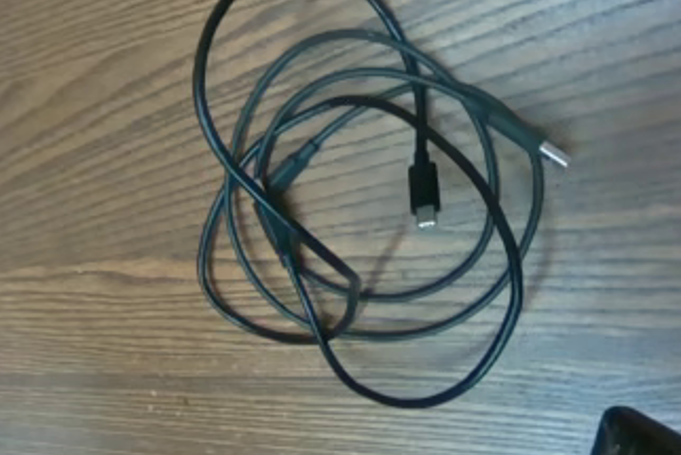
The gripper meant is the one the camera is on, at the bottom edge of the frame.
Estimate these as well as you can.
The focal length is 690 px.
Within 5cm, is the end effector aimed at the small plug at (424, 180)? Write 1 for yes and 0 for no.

0

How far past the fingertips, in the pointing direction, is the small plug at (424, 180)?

around 20.7cm

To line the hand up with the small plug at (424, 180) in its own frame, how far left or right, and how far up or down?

right by 7.1cm, down by 5.3cm

